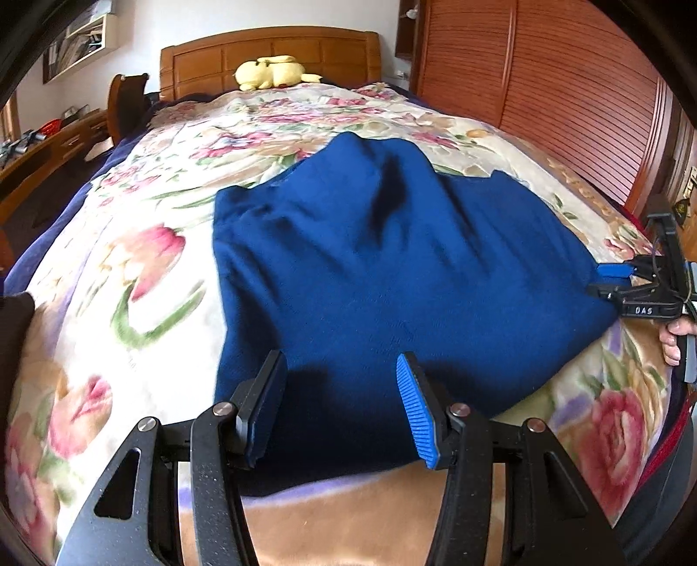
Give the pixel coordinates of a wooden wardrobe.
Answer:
(566, 87)

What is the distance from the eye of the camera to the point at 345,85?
134.6cm

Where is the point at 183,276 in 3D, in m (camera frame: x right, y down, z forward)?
(-0.148, -0.015, 0.220)

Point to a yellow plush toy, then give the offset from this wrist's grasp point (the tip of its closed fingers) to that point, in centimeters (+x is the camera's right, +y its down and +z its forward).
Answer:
(272, 72), offset (-36.0, -118.5, 88.8)

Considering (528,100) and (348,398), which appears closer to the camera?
(348,398)

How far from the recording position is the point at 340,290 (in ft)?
0.616

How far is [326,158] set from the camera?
290mm

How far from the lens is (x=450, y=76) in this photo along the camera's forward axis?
0.967m

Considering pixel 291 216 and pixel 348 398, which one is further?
pixel 291 216

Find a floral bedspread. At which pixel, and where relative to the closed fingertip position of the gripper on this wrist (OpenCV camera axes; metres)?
[144,270], offset (-0.204, -0.057, 0.093)

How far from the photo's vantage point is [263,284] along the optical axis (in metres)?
0.182

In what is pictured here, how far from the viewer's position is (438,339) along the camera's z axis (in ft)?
0.537

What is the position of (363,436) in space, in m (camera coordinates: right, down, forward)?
(0.011, 0.072, 0.119)

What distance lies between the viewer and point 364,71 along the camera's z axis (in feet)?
4.331

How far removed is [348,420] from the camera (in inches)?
4.83

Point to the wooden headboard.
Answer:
(270, 48)

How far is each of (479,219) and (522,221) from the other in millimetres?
84

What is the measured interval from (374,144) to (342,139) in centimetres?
4.2

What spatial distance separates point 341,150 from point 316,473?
30.8cm

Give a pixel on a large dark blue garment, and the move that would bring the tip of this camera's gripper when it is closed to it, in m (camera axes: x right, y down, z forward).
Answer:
[392, 261], offset (0.041, -0.060, 0.084)

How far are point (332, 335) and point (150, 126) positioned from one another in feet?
4.386

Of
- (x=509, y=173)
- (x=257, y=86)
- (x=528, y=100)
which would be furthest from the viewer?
(x=257, y=86)
